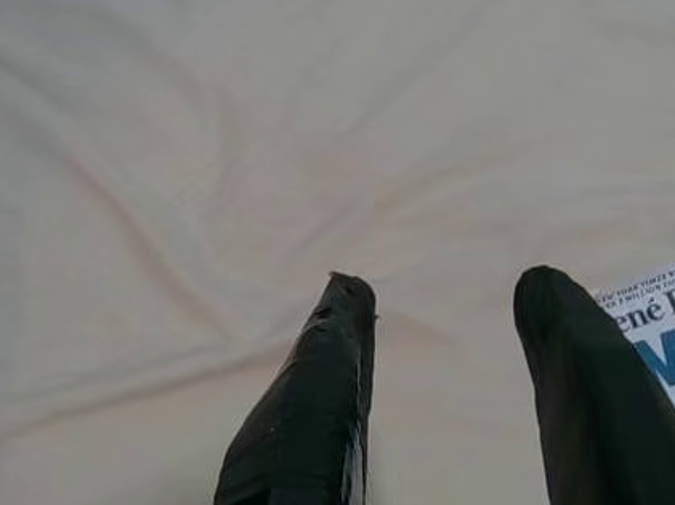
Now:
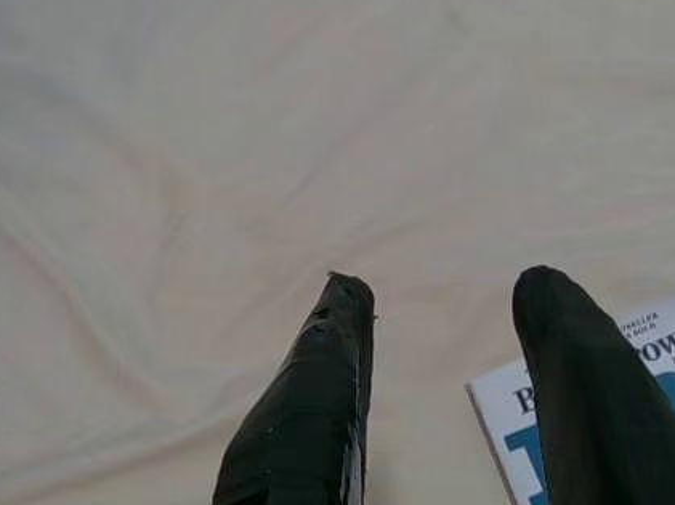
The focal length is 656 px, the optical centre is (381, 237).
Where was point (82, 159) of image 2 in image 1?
[138, 87]
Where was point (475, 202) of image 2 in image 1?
[534, 145]
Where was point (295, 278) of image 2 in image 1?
[355, 209]
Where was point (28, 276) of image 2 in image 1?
[86, 197]
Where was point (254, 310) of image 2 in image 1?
[314, 238]
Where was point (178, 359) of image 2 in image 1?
[240, 282]
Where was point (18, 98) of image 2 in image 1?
[71, 25]
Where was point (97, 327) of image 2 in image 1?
[157, 248]
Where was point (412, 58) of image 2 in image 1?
[470, 3]
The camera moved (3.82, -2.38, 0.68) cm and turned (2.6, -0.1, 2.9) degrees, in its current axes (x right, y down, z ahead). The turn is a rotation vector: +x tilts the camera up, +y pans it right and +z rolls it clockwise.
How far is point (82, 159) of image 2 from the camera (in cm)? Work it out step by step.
Match in image 1: (138, 87)
Lens distortion: small
Without the rotation = (138, 87) rotated by (-2.6, 0.1, -2.9) degrees = (135, 130)
Parallax in x = 135 - 82 = 53 px
Pixels from centre = 135 - 381 = -246 px
Depth = (focal length * move right - pixels from centre * move ahead) / parallax = (656 * 3.82 - (-246) * 0.68) / 53 = (2505.92 - (-167.28)) / 53 = 2673.2 / 53 = 50.4 cm
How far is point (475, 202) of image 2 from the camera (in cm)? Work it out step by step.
Match in image 1: (534, 145)
Lens distortion: small
Without the rotation = (534, 145) rotated by (-2.6, 0.1, -2.9) degrees = (530, 168)
Parallax in x = 530 - 475 = 55 px
Pixels from centre = 530 - 381 = 149 px
Depth = (focal length * move right - pixels from centre * move ahead) / parallax = (656 * 3.82 - 149 * 0.68) / 55 = (2505.92 - 101.32) / 55 = 2404.6 / 55 = 43.7 cm
